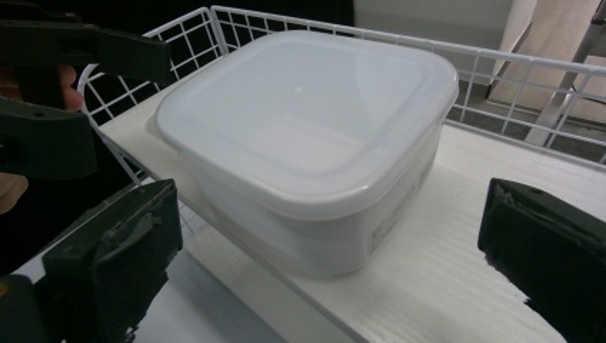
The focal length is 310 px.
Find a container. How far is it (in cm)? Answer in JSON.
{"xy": [308, 122], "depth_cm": 13.0}
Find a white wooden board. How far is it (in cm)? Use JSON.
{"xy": [458, 236], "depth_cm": 15.1}
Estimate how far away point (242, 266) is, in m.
0.366
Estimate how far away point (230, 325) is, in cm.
33.6
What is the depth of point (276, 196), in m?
0.104
